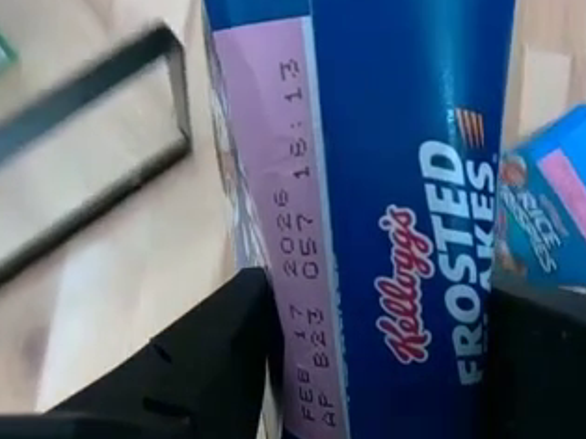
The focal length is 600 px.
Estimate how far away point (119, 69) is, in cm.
18.3
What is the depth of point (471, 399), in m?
0.09
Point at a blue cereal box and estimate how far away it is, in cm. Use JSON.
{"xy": [374, 205], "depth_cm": 8.2}
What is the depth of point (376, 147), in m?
0.08
